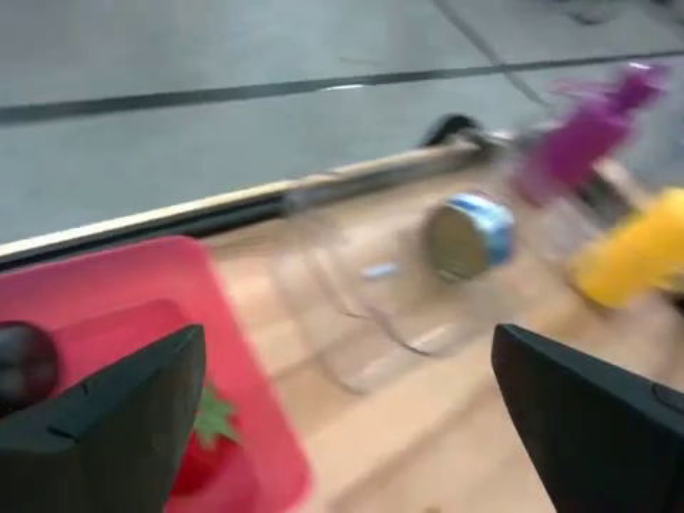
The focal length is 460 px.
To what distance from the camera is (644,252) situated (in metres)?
0.49

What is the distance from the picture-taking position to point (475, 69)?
2.87m

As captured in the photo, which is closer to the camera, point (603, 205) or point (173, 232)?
point (173, 232)

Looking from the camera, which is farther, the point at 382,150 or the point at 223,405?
the point at 382,150

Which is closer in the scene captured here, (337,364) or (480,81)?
(337,364)

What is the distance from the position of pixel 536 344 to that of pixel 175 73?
2.00 metres

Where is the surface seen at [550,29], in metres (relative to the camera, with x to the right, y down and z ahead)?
(1.651, -1.806, 3.766)

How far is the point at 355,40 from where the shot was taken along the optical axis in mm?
2513

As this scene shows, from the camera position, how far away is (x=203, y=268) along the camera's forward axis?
310 millimetres

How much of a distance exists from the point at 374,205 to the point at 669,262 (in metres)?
0.30

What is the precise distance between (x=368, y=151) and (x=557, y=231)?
1.45 m

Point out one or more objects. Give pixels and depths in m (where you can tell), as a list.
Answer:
- dark plum (4, 365): 0.244 m
- red tray (258, 428): 0.288 m
- purple bottle (586, 128): 0.541 m
- yellow bottle (657, 245): 0.481 m
- clear plastic container (386, 307)
- small blue tin (468, 237): 0.432 m

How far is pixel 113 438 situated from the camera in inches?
2.51

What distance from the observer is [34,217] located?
122.8 centimetres

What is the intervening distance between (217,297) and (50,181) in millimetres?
1303

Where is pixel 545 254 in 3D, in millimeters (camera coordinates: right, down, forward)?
(244, -3, 572)

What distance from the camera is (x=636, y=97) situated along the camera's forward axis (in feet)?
1.68

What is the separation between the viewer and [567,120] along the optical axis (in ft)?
1.84
